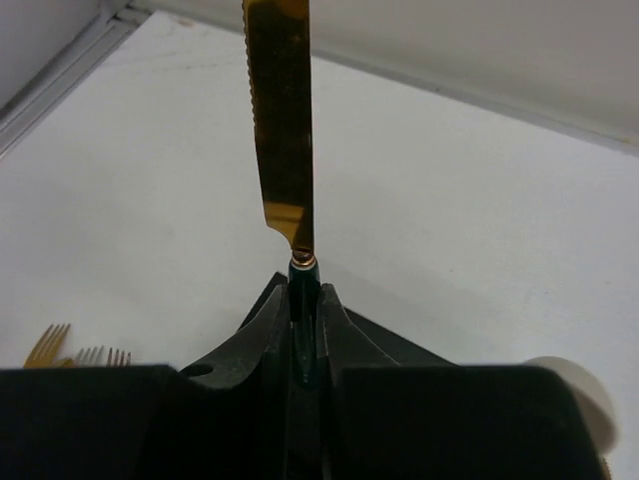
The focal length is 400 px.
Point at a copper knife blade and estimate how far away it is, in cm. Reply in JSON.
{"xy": [276, 24], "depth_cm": 8.2}
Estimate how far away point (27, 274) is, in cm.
39.2
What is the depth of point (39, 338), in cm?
36.1
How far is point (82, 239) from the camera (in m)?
0.407
